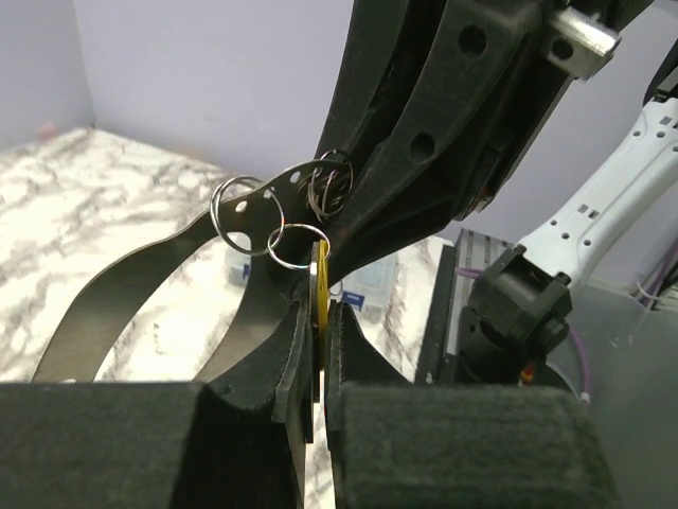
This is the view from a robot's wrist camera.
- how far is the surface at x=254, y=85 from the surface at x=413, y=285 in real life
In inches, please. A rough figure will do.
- 17 inches
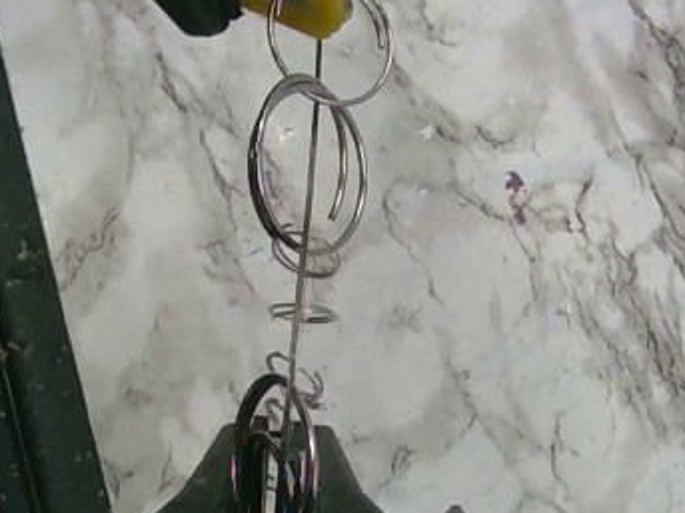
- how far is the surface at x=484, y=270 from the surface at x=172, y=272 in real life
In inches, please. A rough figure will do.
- 5 inches
